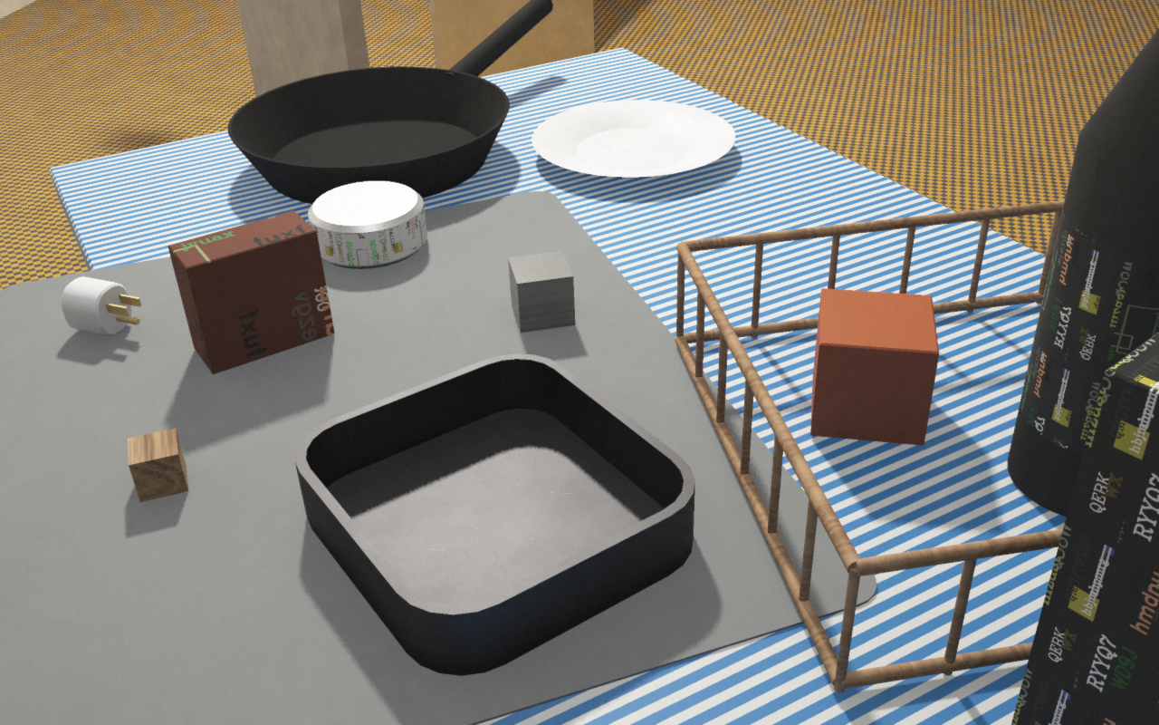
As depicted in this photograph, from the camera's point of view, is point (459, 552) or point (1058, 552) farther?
point (459, 552)

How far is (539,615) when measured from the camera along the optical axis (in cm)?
50.0

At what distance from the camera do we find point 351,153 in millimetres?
999

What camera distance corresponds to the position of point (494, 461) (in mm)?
620

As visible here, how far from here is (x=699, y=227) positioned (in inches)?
33.95

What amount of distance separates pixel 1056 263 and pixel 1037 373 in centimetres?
5.9

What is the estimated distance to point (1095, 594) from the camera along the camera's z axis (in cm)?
37.6

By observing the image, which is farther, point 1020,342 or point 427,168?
point 427,168

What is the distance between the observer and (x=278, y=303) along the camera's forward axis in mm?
711

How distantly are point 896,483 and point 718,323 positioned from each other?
128 millimetres

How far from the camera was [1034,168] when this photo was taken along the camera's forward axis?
2.499 m

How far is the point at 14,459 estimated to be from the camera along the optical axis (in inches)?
25.24

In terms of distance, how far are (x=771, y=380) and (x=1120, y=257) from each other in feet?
0.765

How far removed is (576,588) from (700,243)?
0.256 metres

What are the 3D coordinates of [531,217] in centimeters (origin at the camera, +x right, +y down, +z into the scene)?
(-3.7, -11.3, 88.3)

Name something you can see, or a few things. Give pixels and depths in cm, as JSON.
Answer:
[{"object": "can", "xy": [368, 224], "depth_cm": 80.2}, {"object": "cube", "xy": [874, 366], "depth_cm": 60.2}]

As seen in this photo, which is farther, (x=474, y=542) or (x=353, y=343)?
(x=353, y=343)

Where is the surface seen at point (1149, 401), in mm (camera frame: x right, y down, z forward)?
(169, 12, 334)
